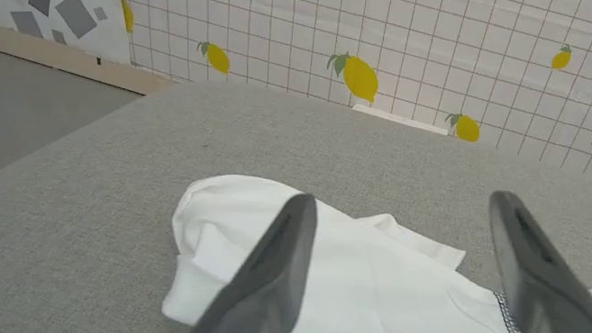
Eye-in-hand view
Question: Tell me the depth offset from the spot at (339, 230) to the spot at (150, 67).
Answer: About 903 mm.

Question: Tell me the depth offset from the spot at (414, 218) to the spot at (473, 43).
Answer: About 520 mm.

Question: Let me know the depth of the lemon-print tiled panel near (440, 4).
Answer: About 811 mm.

Question: Is distance camera to the spot at (449, 218) smaller than 200 mm? Return a boolean.
Answer: False

Question: What's the z-distance of the spot at (236, 328) from the camera?
Answer: About 77 mm.

